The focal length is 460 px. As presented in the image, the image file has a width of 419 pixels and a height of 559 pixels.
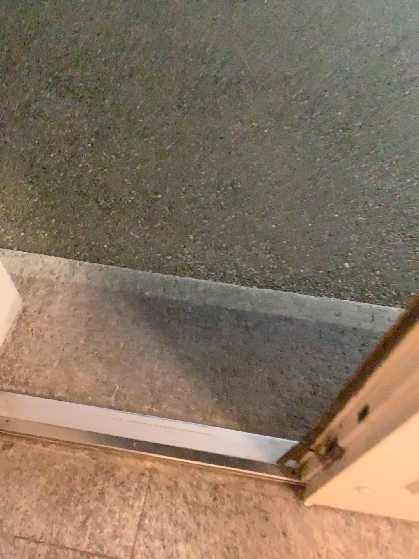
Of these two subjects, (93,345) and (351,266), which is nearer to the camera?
(93,345)

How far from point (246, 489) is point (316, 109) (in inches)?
72.4

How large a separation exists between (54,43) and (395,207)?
6.29 feet

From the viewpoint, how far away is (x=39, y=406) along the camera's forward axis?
1207 millimetres

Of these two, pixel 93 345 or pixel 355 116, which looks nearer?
pixel 93 345

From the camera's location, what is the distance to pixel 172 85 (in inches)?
92.0

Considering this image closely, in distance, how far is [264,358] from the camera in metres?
1.35

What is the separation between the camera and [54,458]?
3.80ft

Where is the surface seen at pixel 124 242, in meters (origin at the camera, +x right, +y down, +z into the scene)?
(-0.31, -0.12, 1.74)

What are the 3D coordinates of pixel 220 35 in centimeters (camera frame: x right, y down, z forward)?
(7, -135, 264)

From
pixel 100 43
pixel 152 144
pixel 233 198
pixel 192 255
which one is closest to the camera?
pixel 192 255

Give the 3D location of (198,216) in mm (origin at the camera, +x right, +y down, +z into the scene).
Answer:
(-40, -227, 1833)

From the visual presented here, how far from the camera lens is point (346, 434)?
0.81 metres

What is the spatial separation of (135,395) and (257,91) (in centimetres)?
173

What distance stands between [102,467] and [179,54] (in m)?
2.13

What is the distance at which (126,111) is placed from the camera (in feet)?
7.19

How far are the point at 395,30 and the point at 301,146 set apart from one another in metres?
1.35

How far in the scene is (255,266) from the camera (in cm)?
172

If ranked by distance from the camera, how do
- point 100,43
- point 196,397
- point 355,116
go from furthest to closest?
1. point 100,43
2. point 355,116
3. point 196,397

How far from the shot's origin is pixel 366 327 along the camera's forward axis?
139cm

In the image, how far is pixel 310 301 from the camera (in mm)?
1482

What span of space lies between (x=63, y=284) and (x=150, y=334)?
1.11ft

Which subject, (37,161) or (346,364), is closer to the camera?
(346,364)
